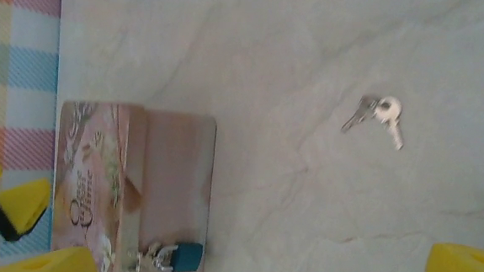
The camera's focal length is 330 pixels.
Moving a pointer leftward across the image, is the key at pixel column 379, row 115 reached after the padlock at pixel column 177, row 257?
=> no
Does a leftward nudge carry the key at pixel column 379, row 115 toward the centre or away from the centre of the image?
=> toward the centre
